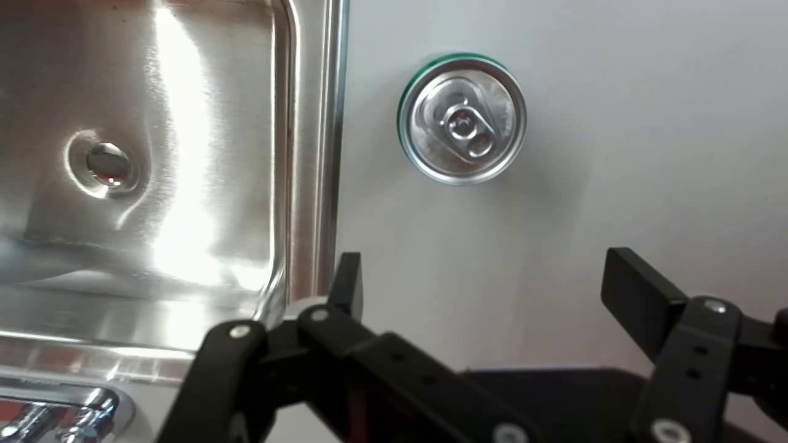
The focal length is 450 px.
(1) In this image, is the can seen at (460, 111) narrower than 4.7 cm?
(A) Yes (B) No
Solution: (B) No
